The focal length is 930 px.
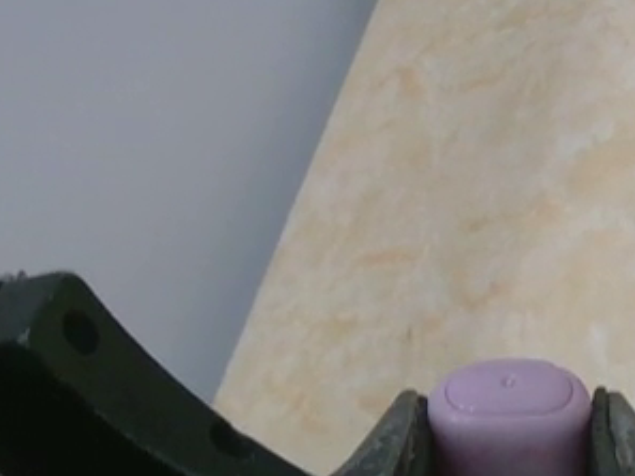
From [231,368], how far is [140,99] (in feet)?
0.752

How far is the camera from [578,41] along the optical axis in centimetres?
59.9

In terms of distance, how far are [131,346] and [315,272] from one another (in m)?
0.549

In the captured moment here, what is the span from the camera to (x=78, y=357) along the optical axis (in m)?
0.161

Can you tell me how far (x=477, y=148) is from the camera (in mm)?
631

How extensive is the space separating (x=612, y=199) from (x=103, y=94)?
1.436 feet

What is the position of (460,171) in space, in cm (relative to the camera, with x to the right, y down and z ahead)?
(9.9, -4.6, 63.3)

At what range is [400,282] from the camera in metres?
0.623

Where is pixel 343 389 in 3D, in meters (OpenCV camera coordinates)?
(0.019, 0.100, 0.617)

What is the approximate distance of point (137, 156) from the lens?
0.793m

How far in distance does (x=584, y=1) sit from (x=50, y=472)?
0.544 metres

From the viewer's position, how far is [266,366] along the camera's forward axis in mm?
709

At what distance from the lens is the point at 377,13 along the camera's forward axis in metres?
0.864

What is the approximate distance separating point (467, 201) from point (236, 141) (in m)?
0.289

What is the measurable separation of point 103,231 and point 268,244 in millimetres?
139

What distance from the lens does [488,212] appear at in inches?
23.03

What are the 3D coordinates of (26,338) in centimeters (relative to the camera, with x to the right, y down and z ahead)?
(-4.3, 1.6, 15.5)

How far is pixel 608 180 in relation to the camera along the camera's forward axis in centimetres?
51.1
